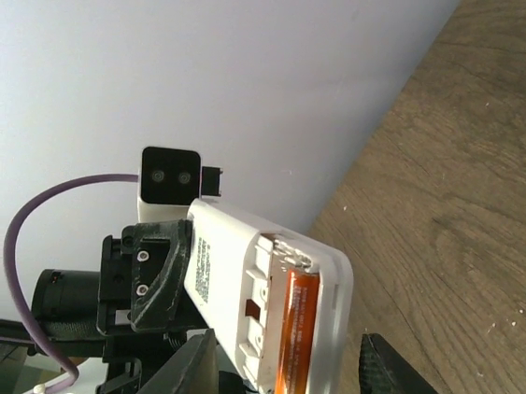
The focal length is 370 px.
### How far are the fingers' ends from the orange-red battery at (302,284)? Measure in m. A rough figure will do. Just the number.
0.02

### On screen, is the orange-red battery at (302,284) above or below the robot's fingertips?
above

